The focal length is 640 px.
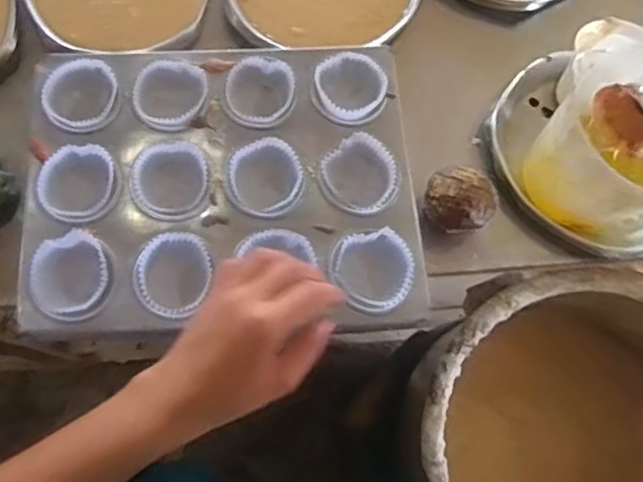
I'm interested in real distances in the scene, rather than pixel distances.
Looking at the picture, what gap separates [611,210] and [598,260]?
8.5 centimetres

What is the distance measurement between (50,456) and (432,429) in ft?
1.139

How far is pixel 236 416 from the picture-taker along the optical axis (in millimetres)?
420

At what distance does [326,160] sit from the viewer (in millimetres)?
570

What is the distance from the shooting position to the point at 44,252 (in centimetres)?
49.7

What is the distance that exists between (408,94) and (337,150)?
0.122m

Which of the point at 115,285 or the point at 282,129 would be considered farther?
the point at 282,129

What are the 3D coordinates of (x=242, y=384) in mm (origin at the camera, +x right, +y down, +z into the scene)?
(-52, 91, 410)

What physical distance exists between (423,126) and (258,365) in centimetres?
32.9

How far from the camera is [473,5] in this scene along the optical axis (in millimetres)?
699

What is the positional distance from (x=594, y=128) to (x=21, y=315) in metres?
0.479

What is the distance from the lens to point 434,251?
0.633 m

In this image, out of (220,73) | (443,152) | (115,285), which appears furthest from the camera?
(443,152)

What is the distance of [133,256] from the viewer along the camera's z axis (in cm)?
51.8

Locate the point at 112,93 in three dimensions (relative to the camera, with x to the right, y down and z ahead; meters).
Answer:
(-0.191, -0.134, 0.551)

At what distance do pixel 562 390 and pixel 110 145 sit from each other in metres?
0.622

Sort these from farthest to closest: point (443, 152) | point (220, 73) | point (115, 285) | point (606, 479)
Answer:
1. point (606, 479)
2. point (443, 152)
3. point (220, 73)
4. point (115, 285)

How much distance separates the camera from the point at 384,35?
65.8 cm

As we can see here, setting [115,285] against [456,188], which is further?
[456,188]

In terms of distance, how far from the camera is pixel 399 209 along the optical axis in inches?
22.46

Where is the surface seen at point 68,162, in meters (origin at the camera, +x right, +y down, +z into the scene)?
(-0.223, -0.069, 0.531)

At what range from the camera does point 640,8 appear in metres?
0.724
